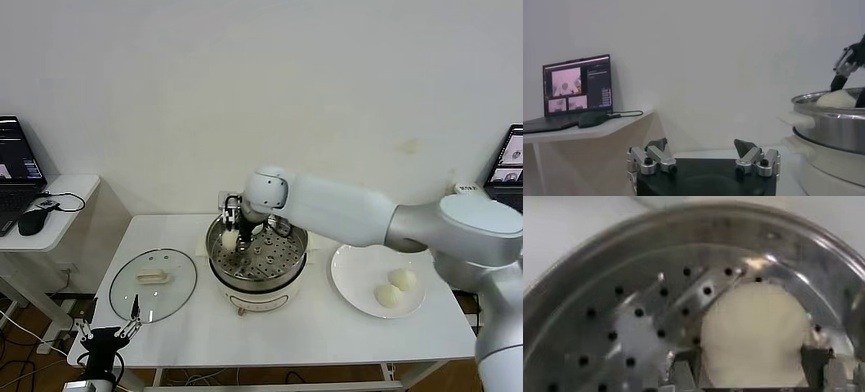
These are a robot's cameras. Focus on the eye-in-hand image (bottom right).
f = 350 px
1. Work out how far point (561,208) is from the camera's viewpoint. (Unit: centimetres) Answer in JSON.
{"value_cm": 42.2}
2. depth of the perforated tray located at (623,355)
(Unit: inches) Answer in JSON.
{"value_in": 10.5}
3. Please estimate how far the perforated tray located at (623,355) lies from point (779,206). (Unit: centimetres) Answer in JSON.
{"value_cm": 16.0}
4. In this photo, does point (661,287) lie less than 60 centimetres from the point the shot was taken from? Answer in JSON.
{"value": true}
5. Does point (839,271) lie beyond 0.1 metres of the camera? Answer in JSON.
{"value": true}
